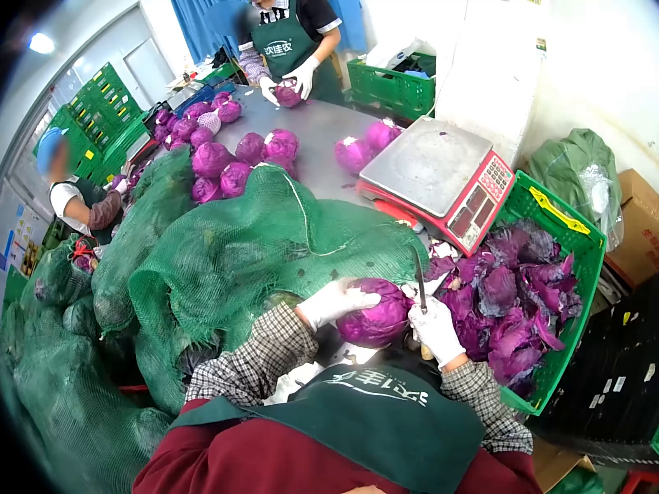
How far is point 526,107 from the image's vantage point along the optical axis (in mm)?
717

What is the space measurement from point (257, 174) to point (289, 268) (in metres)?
0.236

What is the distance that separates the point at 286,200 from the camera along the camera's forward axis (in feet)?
1.690

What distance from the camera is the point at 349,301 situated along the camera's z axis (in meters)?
0.386

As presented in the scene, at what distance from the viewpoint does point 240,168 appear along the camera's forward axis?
730 mm

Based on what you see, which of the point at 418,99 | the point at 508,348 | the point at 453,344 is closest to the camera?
the point at 453,344

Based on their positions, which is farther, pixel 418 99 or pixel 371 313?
pixel 418 99

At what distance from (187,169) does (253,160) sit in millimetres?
308

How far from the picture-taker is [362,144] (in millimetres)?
631

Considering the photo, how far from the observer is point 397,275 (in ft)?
1.693

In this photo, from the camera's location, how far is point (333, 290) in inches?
16.59

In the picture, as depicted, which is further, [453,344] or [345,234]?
[345,234]

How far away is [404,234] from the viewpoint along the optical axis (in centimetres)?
48.4

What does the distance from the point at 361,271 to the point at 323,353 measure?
20.1 cm

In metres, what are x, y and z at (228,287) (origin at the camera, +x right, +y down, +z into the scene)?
(-0.201, 0.078, 0.468)

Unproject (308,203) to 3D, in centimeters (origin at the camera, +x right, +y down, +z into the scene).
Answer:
(-4.8, -9.4, 54.6)

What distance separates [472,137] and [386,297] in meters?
0.475

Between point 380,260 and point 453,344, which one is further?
point 380,260

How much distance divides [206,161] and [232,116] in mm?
559

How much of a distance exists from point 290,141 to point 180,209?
1.264ft

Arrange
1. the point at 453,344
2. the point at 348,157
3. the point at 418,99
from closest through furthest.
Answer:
the point at 453,344 < the point at 348,157 < the point at 418,99

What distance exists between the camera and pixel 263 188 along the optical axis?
48.6 cm

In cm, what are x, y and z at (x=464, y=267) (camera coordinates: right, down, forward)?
(29.8, 4.5, 50.2)
